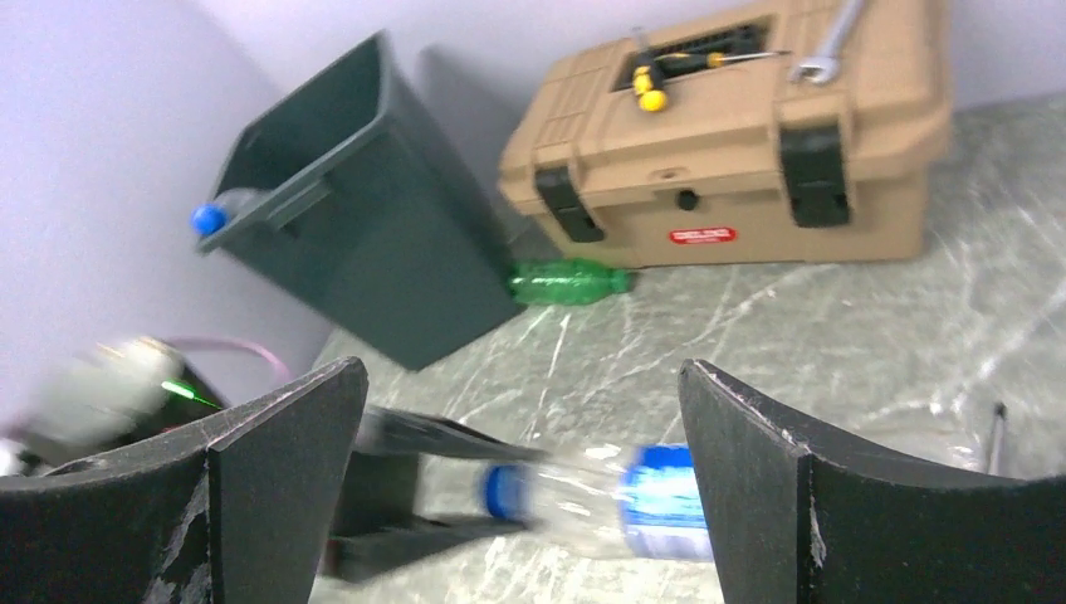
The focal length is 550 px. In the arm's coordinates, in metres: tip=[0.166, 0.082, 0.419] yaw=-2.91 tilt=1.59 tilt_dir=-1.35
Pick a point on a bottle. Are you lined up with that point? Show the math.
Bottle: at (610, 497)
Spot straight below the gripper: (678, 520)
Gap right in the picture ≈ -0.030 m
Gap up in the picture ≈ 0.015 m
Picture right, in the arm's axes = (cos(yaw), sin(yaw)) = (cos(-2.91), sin(-2.91)) = (-0.973, -0.230)
Picture up, in the arm's axes = (-sin(yaw), cos(yaw)) = (0.230, -0.973)
Move = gap right × picture right + gap up × picture up = -0.030 × (-0.973, -0.230) + 0.015 × (0.230, -0.973) = (0.033, -0.008) m
New position = tip + move = (0.166, 0.082) + (0.033, -0.008) = (0.199, 0.074) m
Distance to move = √(0.033² + (-0.008)²) = 0.034 m
Lined up (within 0.02 m)? 0.034 ≥ 0.02, so no
